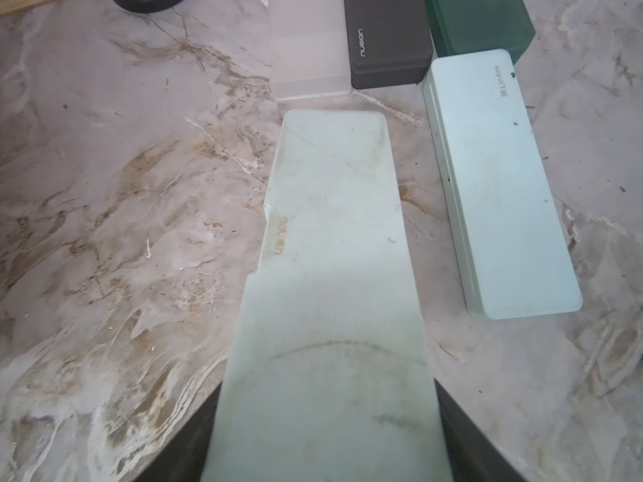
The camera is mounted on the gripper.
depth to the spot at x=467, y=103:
211 mm.
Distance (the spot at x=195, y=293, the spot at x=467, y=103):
260 mm.
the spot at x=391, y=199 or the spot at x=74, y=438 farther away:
The spot at x=74, y=438.
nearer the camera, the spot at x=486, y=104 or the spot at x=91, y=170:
The spot at x=486, y=104.
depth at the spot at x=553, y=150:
222 mm.
